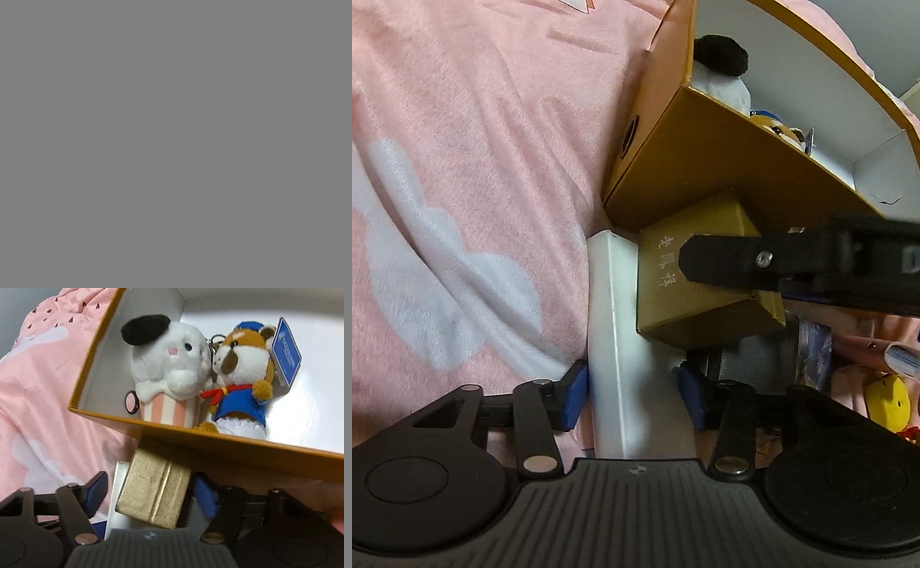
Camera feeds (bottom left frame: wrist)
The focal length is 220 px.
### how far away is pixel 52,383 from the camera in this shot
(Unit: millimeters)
Roughly 242 mm.

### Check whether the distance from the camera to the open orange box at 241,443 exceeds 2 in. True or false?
True.

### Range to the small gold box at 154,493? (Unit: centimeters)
Roughly 13.9 cm.

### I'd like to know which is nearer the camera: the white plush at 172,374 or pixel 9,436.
The white plush at 172,374.

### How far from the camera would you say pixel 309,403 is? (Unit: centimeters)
Roughly 18.0 cm.

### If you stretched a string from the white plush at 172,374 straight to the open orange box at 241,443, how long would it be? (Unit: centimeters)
Roughly 9.4 cm.

